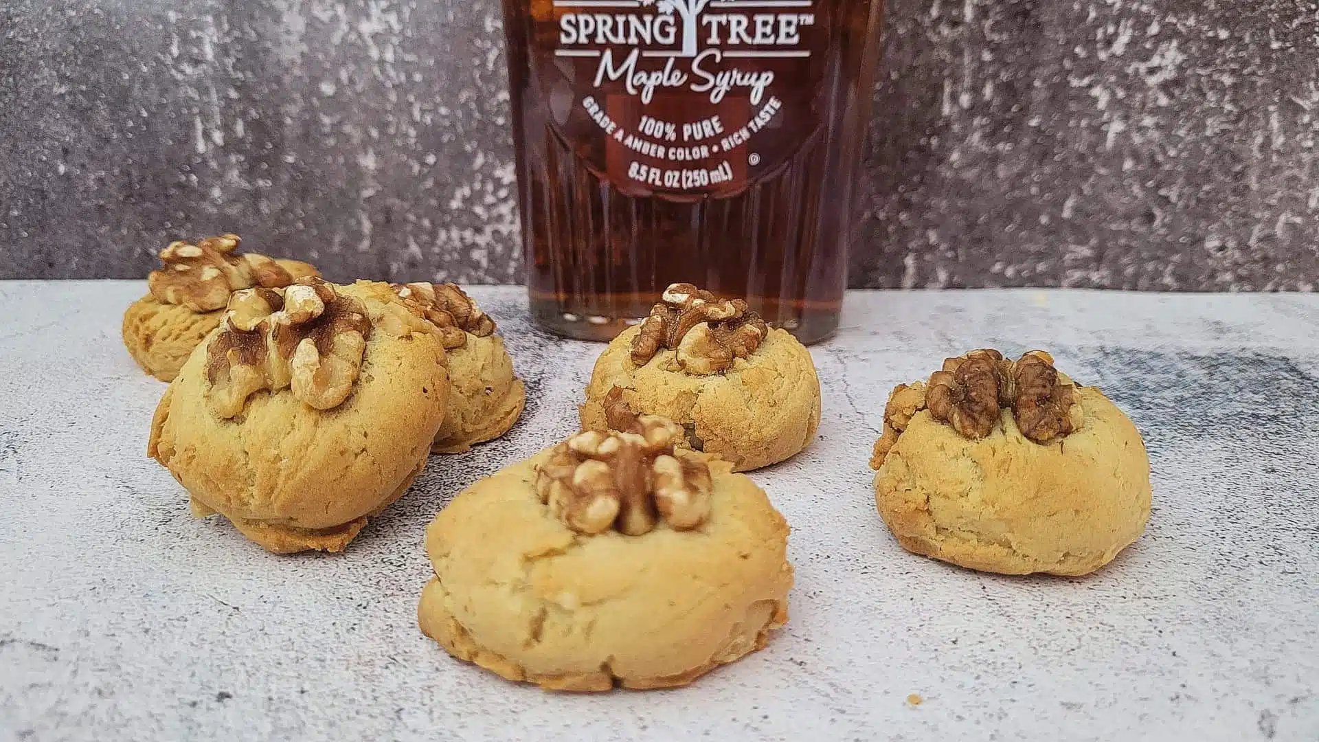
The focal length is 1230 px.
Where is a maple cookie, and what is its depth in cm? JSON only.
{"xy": [609, 564], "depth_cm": 17.1}
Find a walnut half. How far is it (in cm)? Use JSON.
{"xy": [984, 399], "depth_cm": 20.0}
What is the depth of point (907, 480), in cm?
20.3
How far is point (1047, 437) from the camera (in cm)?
19.6
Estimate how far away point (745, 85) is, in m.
0.267
